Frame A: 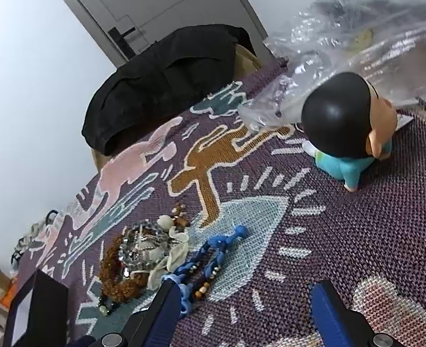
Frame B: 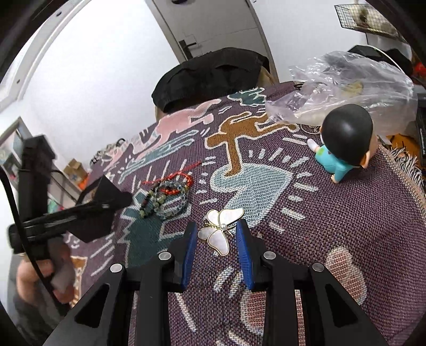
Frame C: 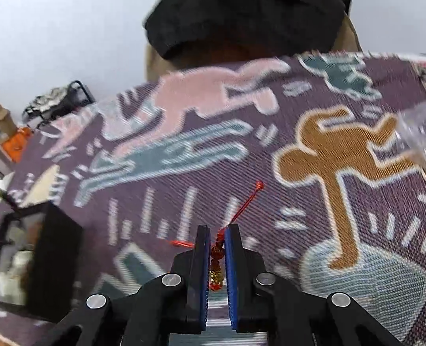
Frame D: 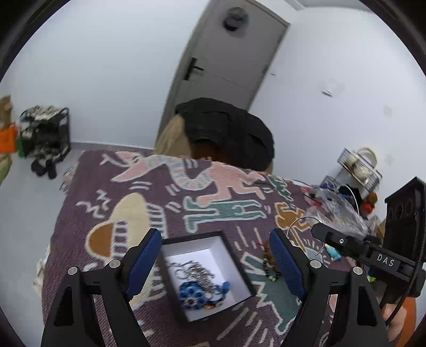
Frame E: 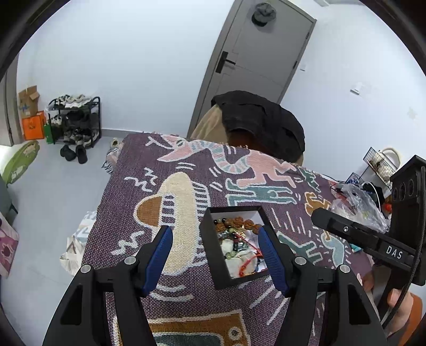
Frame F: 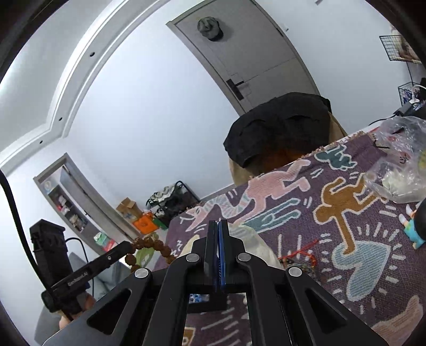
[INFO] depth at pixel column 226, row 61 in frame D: 1.244 m
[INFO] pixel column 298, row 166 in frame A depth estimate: 0.258 m
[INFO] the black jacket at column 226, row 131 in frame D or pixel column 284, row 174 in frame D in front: the black jacket at column 226, row 131 in frame D
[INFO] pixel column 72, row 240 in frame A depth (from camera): 0.464 m
